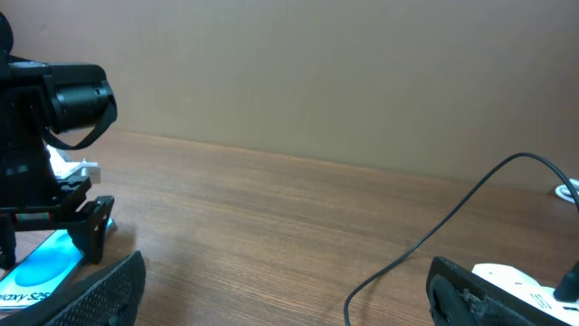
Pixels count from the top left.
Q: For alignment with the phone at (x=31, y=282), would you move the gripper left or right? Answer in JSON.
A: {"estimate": "left"}
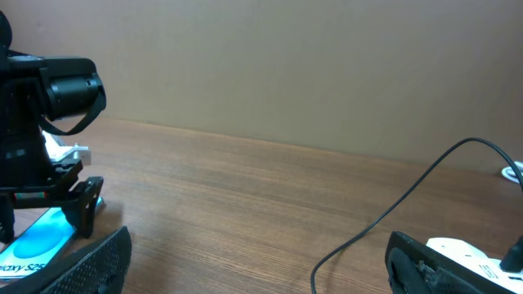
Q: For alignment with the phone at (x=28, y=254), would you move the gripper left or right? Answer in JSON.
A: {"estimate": "left"}
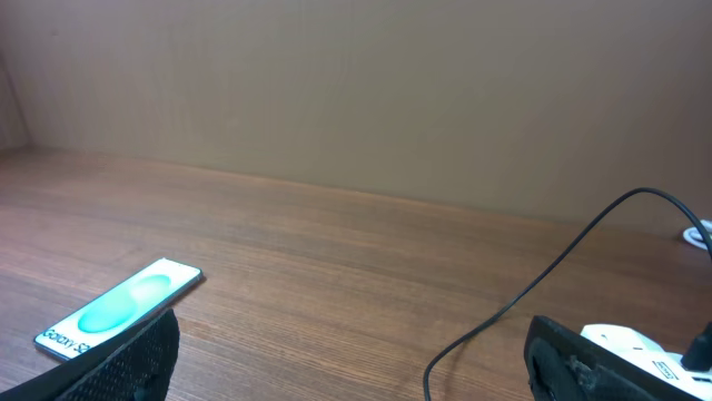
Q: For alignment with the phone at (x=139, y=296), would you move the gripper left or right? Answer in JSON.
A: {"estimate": "left"}
